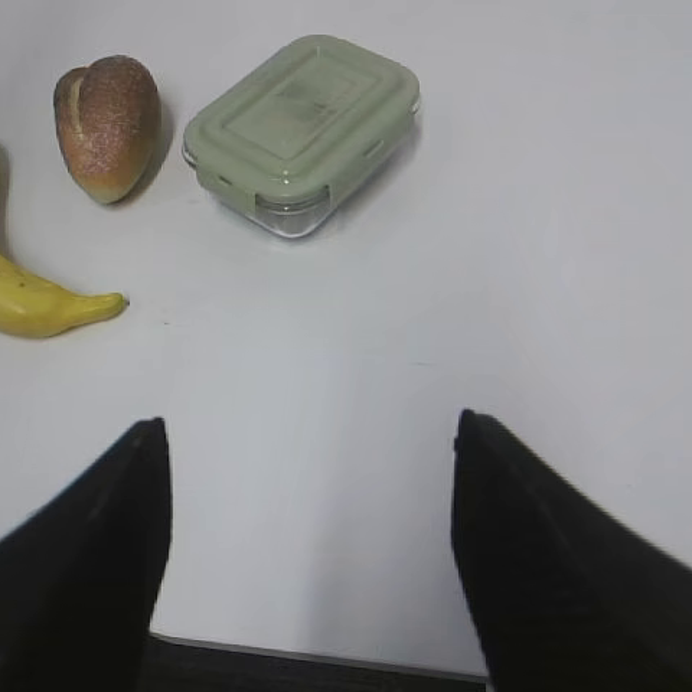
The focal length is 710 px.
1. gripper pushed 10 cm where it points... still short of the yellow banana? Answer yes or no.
yes
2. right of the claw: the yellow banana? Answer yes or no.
no
